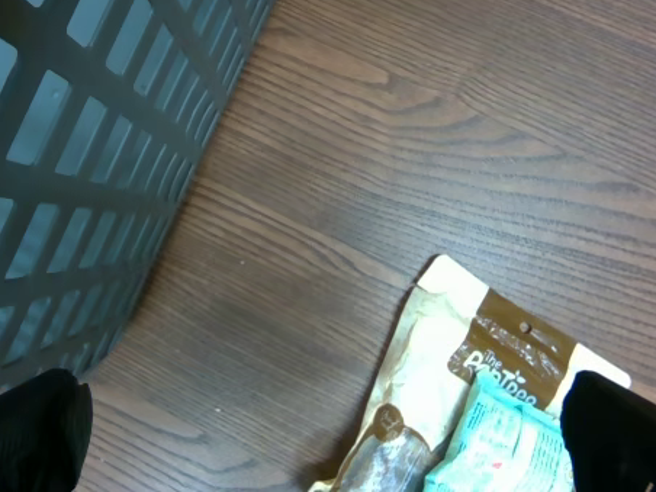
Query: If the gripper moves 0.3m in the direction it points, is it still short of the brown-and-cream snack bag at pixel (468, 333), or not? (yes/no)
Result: no
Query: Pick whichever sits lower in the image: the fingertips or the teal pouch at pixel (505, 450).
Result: the teal pouch at pixel (505, 450)
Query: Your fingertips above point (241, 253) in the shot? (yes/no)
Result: no
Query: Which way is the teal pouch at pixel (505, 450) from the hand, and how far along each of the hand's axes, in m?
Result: right: 0.117m / down: 0.167m / forward: 0.122m
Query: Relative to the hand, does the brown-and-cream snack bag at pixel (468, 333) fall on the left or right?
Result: right
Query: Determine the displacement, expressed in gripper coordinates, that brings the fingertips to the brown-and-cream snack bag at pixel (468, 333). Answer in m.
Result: right: 0.104m / down: 0.123m / forward: 0.178m
